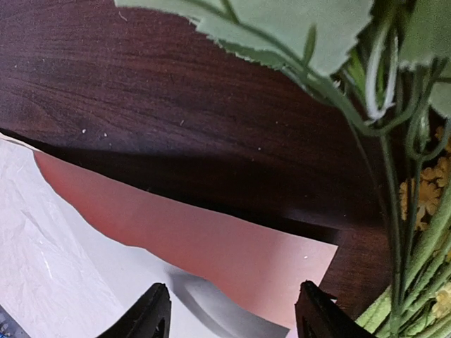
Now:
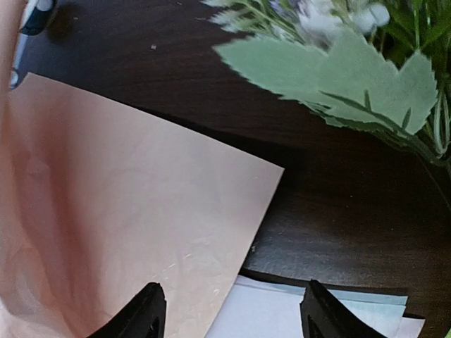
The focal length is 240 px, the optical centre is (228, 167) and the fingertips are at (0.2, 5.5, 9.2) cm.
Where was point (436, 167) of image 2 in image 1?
[363, 135]
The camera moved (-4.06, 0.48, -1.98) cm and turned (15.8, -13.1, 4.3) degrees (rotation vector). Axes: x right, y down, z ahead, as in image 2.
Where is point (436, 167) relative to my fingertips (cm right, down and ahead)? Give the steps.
Match in image 1: (363, 135)
Lens distortion: too large to triangulate
Depth by eye: about 11.2 cm
Right of the camera: about 13.2 cm
Down from the camera: about 0.0 cm
Offset = (right, down, depth) - fingertips = (13.2, 0.0, 11.2) - (0.2, 5.5, 9.2) = (13.0, -5.5, 2.0) cm
Would the fingertips close on that exact spot? no
